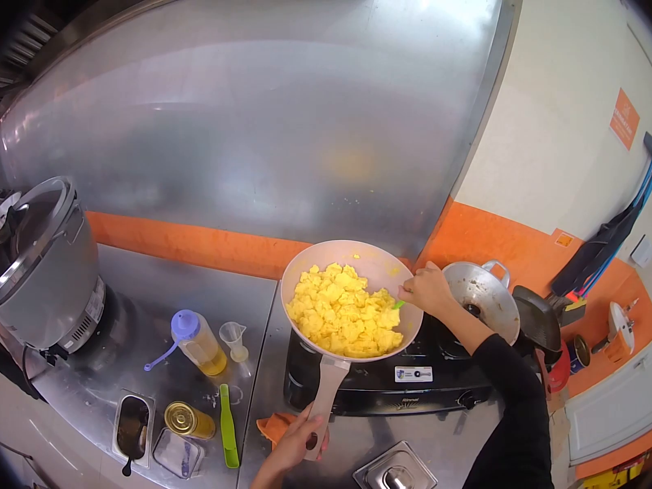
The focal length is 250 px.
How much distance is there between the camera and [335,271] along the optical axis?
0.613 m

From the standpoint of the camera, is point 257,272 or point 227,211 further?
point 257,272

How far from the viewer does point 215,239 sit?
2.916 ft

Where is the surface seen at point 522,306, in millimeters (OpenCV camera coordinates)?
(687, 214, 664)

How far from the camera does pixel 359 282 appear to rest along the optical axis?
23.88 inches

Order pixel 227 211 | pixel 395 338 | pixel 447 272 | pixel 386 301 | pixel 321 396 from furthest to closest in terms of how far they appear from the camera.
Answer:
pixel 227 211 > pixel 447 272 > pixel 386 301 > pixel 395 338 > pixel 321 396

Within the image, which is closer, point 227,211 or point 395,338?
point 395,338

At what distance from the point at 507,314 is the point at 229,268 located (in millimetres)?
1017

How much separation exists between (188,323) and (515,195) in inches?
34.04

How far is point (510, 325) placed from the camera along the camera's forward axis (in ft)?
1.688

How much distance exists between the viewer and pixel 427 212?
2.388 feet

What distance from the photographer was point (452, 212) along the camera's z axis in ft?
2.047

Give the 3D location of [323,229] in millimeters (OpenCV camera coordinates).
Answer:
(-9, -48, 837)

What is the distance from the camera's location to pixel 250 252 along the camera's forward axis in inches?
36.07

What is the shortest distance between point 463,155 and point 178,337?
2.603ft

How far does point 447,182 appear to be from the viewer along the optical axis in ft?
2.108

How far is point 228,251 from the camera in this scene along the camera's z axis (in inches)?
36.56

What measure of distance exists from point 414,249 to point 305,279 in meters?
0.441

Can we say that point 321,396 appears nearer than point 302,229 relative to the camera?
Yes

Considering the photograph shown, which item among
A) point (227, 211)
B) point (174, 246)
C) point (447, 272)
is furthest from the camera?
point (174, 246)

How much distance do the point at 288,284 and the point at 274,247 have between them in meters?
0.377

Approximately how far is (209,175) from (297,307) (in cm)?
49.0

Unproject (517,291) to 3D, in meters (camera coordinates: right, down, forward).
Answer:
(0.669, 0.160, 0.681)
